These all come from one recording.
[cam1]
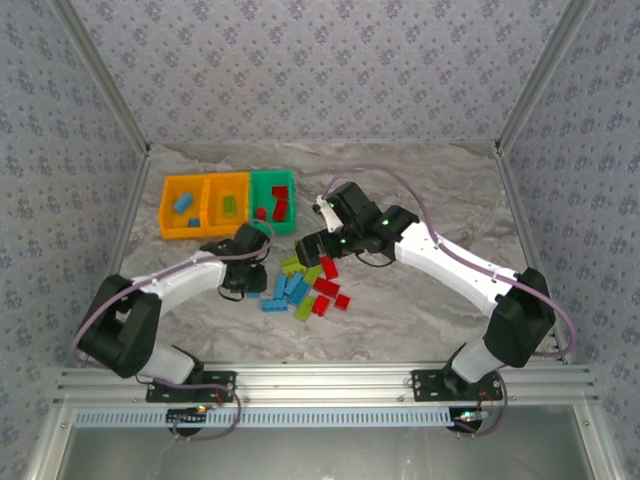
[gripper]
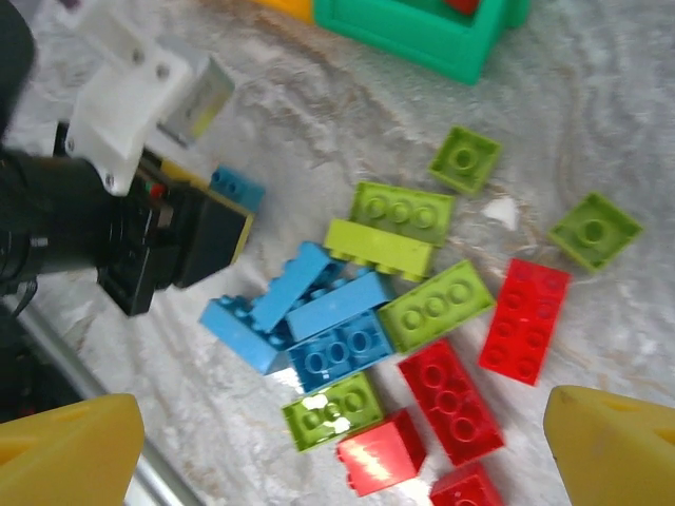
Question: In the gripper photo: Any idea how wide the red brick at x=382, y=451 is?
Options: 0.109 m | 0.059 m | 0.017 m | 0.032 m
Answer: 0.032 m

